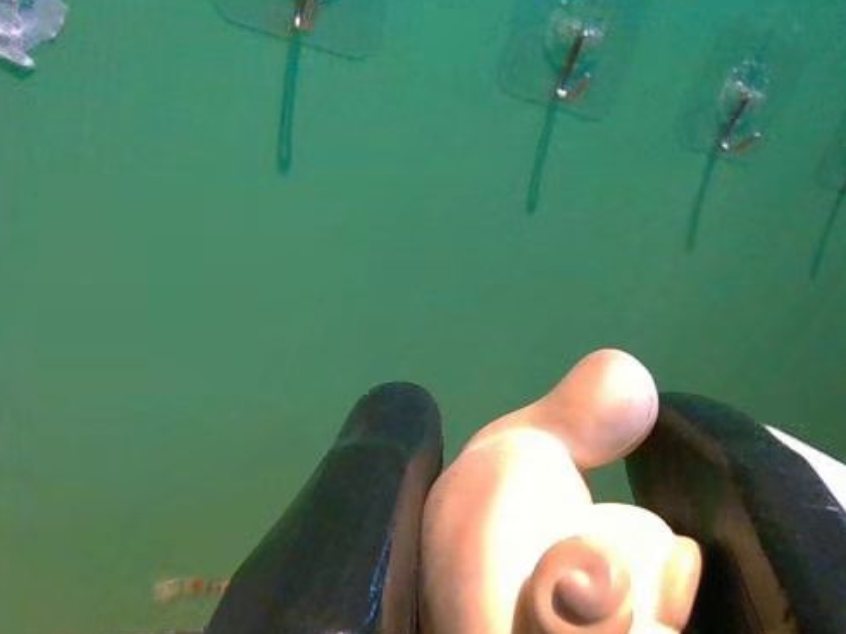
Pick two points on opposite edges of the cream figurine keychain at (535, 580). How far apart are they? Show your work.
Real size: about 3.0 cm
Edges: (421, 612), (686, 539)
Size in the image = sqrt((686 - 421)^2 + (612 - 539)^2) = 275 px
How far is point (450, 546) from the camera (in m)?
0.08
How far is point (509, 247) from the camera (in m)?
0.31
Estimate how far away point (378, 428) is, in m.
0.09
